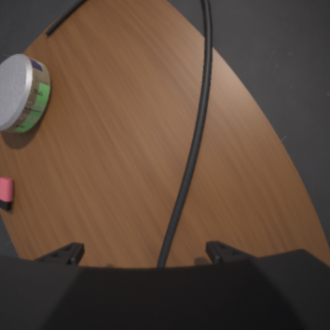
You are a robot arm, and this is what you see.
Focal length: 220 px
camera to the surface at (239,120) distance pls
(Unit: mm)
Around 155 millimeters
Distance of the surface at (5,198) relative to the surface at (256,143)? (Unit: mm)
Around 255 millimeters
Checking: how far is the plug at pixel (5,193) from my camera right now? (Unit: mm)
Around 198 millimeters
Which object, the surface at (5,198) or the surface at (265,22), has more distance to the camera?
The surface at (5,198)
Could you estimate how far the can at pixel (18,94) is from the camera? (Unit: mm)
Around 165 millimeters
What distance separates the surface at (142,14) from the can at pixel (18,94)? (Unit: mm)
Around 141 millimeters
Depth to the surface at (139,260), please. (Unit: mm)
Around 174 millimeters
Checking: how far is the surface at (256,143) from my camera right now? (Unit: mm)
Around 153 millimeters
